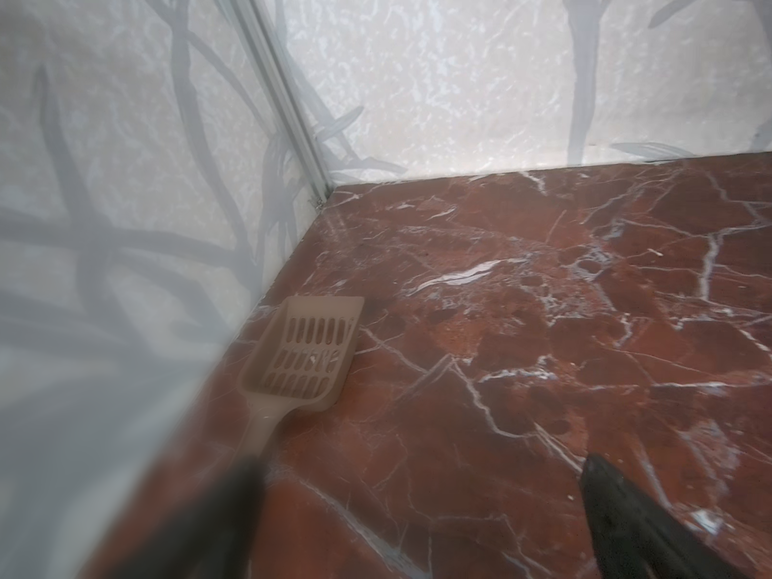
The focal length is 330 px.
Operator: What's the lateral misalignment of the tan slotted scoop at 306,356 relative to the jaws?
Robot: left by 10 cm
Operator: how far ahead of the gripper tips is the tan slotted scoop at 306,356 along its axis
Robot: ~17 cm
